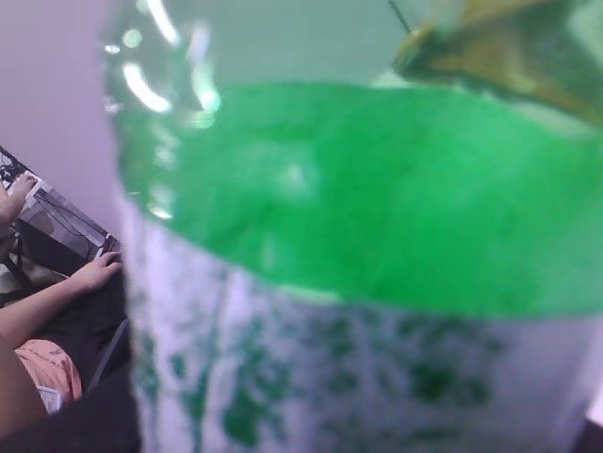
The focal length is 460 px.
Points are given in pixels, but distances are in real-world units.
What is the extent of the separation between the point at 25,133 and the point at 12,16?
0.388 ft

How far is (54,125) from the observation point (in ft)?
1.571

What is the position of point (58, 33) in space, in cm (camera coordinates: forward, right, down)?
(42.9, -22.6, -16.5)

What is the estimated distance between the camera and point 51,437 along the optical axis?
6.2cm

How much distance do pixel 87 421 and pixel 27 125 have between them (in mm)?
499

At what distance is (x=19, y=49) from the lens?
0.436m

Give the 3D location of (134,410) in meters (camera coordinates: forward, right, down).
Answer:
(0.071, -0.026, 0.030)

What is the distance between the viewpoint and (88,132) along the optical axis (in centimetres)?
48.1

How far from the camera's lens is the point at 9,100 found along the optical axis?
0.465 m

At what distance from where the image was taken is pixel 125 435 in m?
0.063

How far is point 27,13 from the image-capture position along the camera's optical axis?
0.418 m

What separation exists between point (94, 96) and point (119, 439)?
462 millimetres

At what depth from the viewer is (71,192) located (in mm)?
518

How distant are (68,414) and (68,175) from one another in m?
0.498

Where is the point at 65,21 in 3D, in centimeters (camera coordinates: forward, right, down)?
(42.2, -21.6, -17.4)

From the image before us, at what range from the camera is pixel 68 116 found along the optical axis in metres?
0.473
